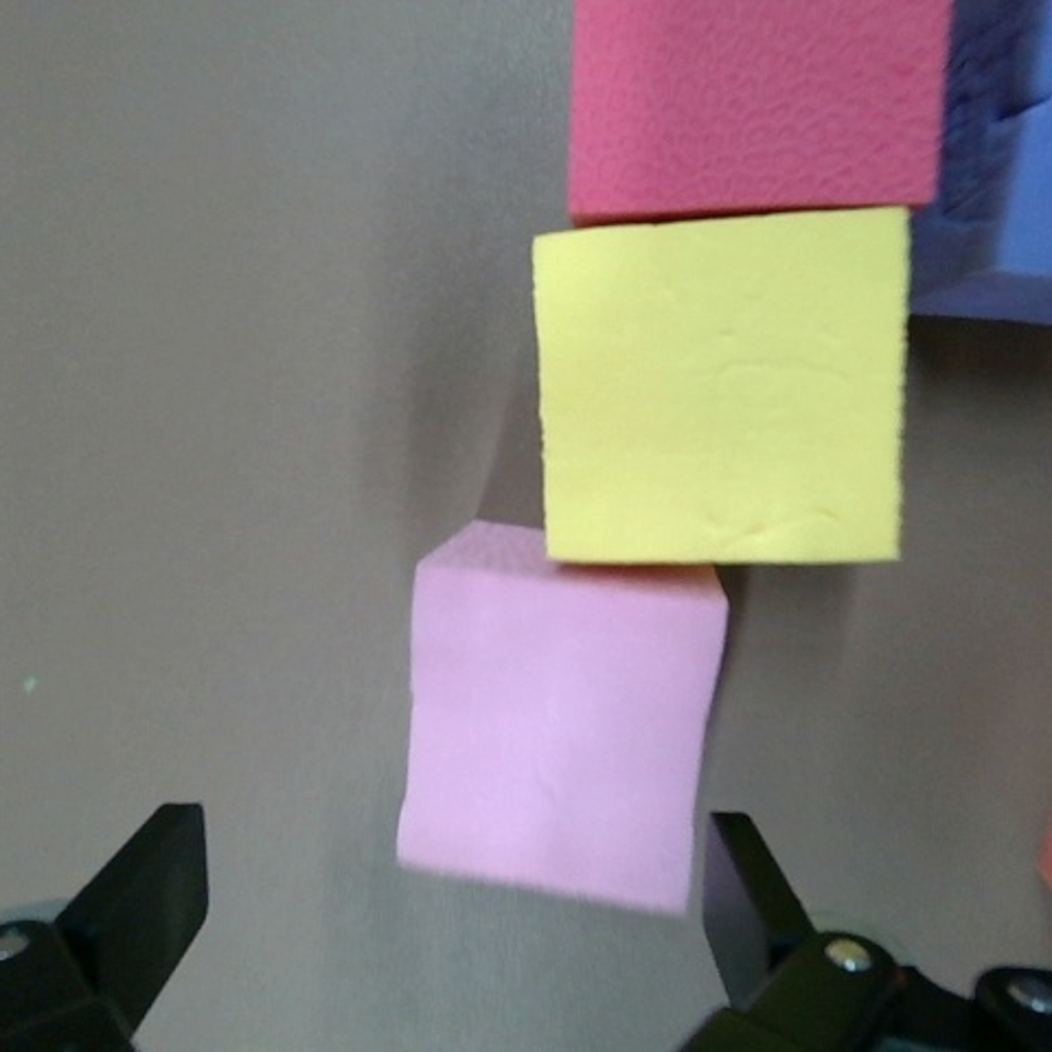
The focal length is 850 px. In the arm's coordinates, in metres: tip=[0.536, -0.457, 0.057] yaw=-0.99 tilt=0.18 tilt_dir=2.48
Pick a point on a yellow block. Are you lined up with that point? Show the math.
Yellow block: pixel (722, 384)
Spot straight below the gripper: (461, 848)
Gap right in the picture: about 0.049 m
Gap up in the picture: about 0.089 m
Picture right, in the arm's axes = (cos(yaw), sin(yaw)) = (cos(-0.99), sin(-0.99)) = (0.549, -0.836)
Picture up, in the arm's axes = (-sin(yaw), cos(yaw)) = (0.836, 0.549)
Move = gap right * picture right + gap up * picture up = 0.049 * (0.549, -0.836) + 0.089 * (0.836, 0.549) = (0.101, 0.008) m
Goal = tip + move = (0.536, -0.457) + (0.101, 0.008) = (0.637, -0.449) m
Distance to move = sqrt(0.101^2 + 0.008^2) = 0.101 m
Lined up (within 0.02 m)? 0.101 >= 0.02, so no
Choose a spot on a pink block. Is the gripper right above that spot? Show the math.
Pink block: pixel (562, 717)
Spot straight below the gripper: (461, 848)
Gap right in the picture: about 0.021 m
Gap up in the picture: about 0.028 m
Picture right, in the arm's axes = (cos(yaw), sin(yaw)) = (cos(-0.99), sin(-0.99)) = (0.549, -0.836)
Picture up, in the arm's axes = (-sin(yaw), cos(yaw)) = (0.836, 0.549)
Move = gap right * picture right + gap up * picture up = 0.021 * (0.549, -0.836) + 0.028 * (0.836, 0.549) = (0.035, -0.002) m
Goal = tip + move = (0.536, -0.457) + (0.035, -0.002) = (0.571, -0.459) m
Distance to move = sqrt(0.035^2 + (-0.002)^2) = 0.035 m
Lined up (within 0.02 m)? 0.035 >= 0.02, so no
